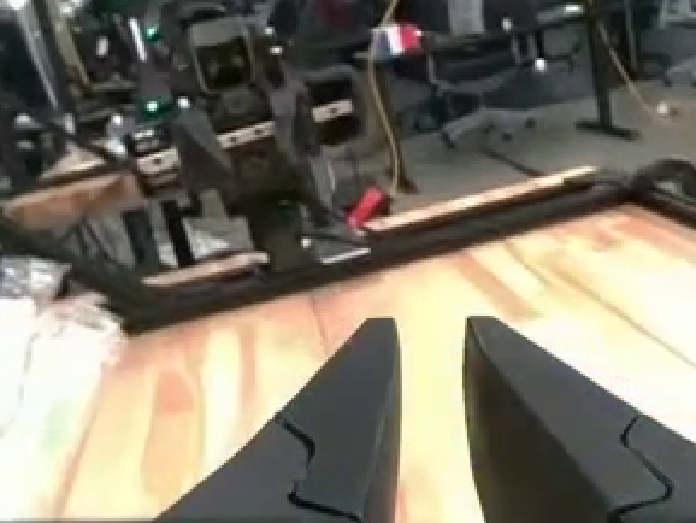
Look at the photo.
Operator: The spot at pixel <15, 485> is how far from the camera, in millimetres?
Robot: around 522 millimetres
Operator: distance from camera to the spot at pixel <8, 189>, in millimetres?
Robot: around 1860 millimetres
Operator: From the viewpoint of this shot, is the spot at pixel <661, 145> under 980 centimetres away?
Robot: yes
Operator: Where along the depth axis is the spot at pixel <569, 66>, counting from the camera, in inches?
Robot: around 194.4 inches
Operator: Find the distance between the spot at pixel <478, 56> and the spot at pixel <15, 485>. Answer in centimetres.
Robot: around 468.2 centimetres
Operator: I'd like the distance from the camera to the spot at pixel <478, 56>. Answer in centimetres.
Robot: around 486.0 centimetres
